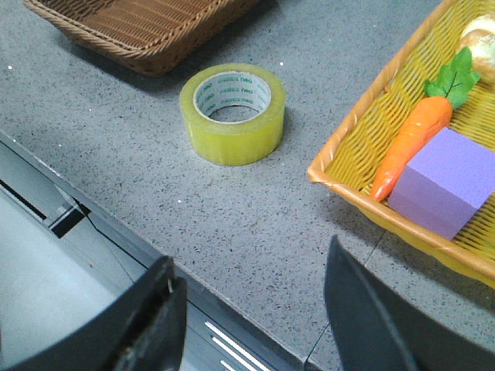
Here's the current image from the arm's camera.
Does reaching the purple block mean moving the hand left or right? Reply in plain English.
It's right for the purple block.
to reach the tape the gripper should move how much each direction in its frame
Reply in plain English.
1.3 inches to the left, 0.6 inches up and 13.6 inches forward in the gripper frame.
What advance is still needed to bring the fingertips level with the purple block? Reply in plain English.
About 6.9 inches.
